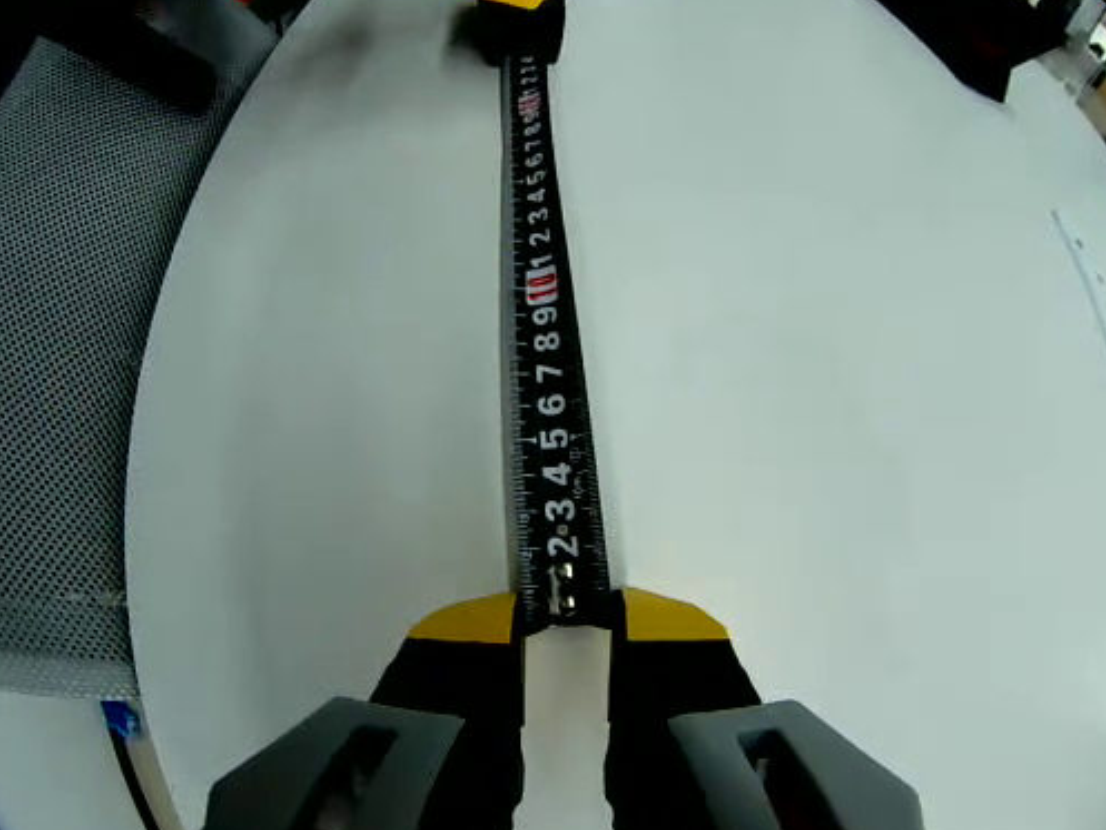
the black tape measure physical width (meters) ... 0.023
